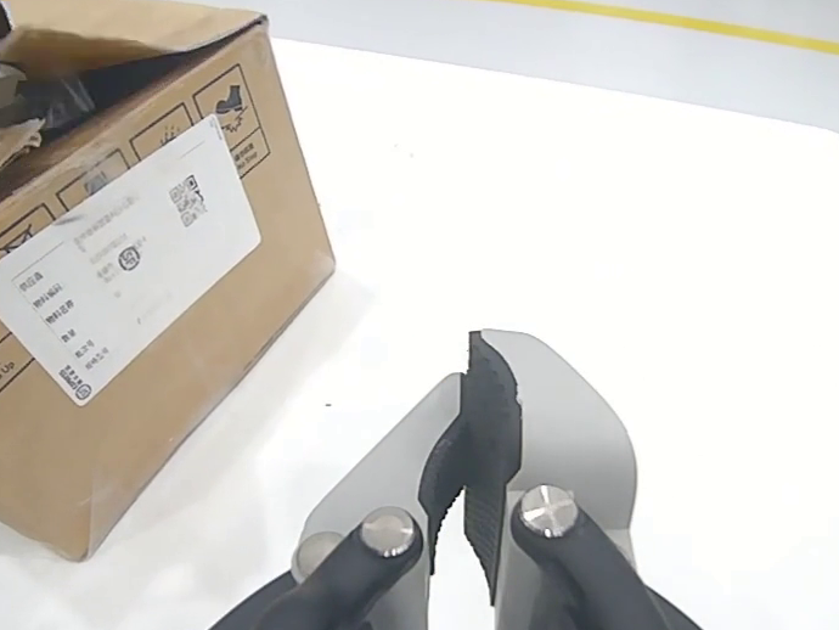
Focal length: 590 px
Question: Judging by the image, how wide do you think the white printed label located at [111, 273] is in centimeters?
Answer: ~7.0 centimetres

Question: Report the depth value at the white printed label located at [111, 273]. I need it in centimeters.
Answer: ~25.5 centimetres

